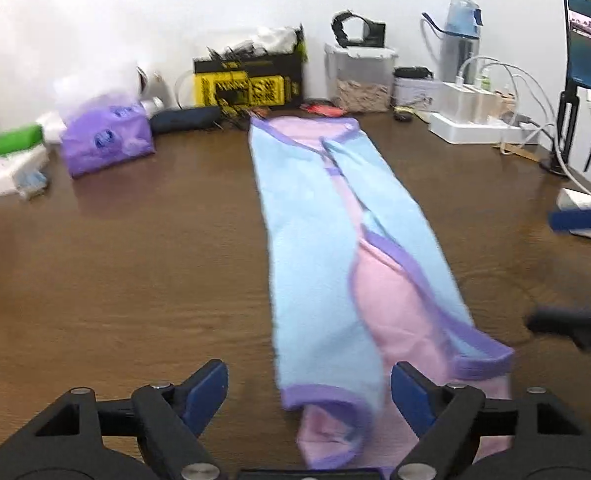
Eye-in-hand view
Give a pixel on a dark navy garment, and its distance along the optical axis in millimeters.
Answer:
No dark navy garment in view, so I can't say.
